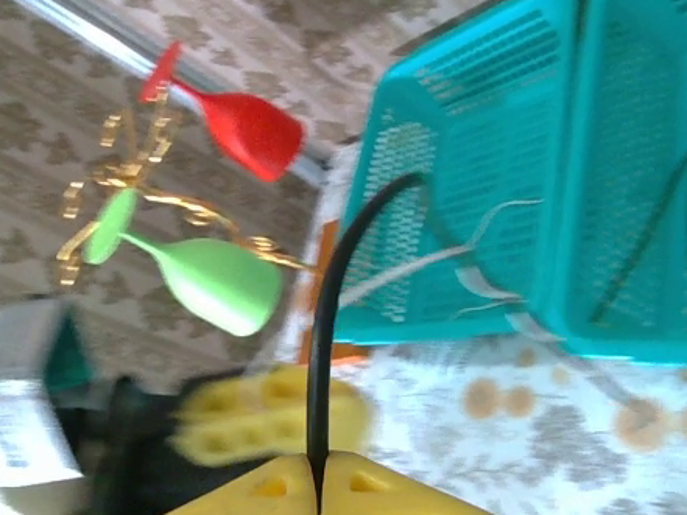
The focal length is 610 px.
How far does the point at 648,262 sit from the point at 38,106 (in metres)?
0.717

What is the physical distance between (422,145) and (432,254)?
0.143 metres

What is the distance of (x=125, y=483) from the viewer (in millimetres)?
192

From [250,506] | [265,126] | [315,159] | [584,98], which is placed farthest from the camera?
[315,159]

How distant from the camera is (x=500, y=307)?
1.956ft

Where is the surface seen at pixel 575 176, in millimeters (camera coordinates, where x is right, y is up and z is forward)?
(175, 61, 468)

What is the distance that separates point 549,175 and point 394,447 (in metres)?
0.318

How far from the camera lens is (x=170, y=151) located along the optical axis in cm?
87.6

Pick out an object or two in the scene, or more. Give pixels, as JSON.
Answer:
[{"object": "black cable", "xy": [341, 251]}]

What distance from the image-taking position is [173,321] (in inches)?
33.45

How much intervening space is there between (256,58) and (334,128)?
17.5 cm

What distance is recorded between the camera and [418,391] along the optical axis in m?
0.639

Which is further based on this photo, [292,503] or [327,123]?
[327,123]

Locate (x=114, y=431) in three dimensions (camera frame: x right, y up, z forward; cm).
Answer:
(-8.3, -6.3, 21.5)

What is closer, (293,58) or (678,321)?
(678,321)

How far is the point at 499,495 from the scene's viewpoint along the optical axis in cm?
52.4

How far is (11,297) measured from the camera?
2.345 ft

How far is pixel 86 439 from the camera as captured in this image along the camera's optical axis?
0.674 feet
